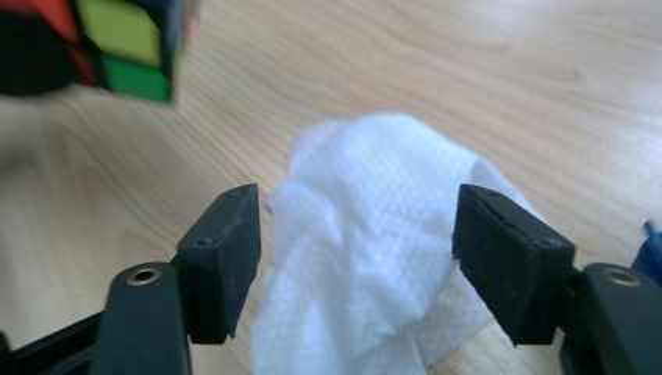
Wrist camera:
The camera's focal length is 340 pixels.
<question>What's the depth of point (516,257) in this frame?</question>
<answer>0.070 m</answer>
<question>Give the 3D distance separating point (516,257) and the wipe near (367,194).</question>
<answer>0.081 m</answer>
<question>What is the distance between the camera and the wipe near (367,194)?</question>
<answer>0.147 m</answer>
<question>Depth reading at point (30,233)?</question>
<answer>0.164 m</answer>
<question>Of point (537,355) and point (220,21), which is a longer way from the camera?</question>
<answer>point (220,21)</answer>
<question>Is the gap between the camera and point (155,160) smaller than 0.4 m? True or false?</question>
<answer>true</answer>
